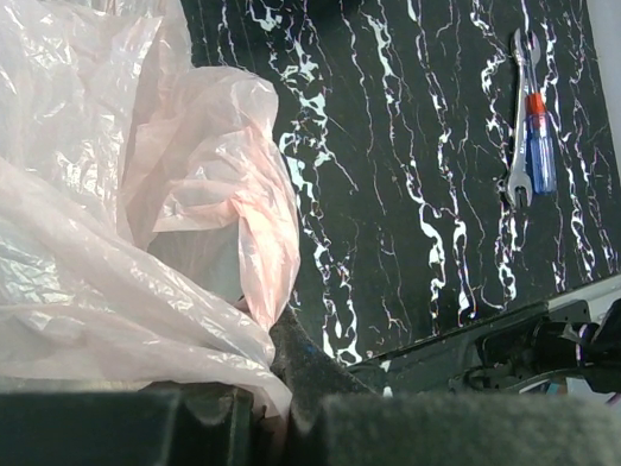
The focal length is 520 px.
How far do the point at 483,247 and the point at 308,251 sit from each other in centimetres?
23.0

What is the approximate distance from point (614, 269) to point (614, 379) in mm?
264

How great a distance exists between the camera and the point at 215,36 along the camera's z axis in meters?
0.43

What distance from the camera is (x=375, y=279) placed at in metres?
0.49

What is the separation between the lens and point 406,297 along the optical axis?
1.687ft

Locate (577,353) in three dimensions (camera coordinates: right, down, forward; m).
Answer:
(0.276, 0.125, 0.548)

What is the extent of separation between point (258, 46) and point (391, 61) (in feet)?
0.51

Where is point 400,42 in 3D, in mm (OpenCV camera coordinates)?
(93, -198, 545)

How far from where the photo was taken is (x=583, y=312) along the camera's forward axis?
2.161 ft

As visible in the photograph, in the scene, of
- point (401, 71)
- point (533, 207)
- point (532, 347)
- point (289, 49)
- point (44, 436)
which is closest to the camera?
point (44, 436)

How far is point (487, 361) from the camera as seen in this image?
56.5cm

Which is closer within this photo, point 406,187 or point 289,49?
point 289,49

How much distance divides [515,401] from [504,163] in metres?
0.62

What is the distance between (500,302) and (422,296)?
120 millimetres

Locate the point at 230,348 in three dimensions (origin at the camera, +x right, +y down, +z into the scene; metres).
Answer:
(-0.016, 0.023, 0.100)

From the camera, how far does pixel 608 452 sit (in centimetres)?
3.2

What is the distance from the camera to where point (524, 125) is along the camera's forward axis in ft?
2.09

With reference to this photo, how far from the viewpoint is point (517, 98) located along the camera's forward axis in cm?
64.1

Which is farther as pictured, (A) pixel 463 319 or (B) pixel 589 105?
(B) pixel 589 105

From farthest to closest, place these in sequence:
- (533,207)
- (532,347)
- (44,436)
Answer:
(533,207) → (532,347) → (44,436)

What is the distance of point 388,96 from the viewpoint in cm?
52.8

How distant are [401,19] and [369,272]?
0.27 m

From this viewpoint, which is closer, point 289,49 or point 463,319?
point 289,49
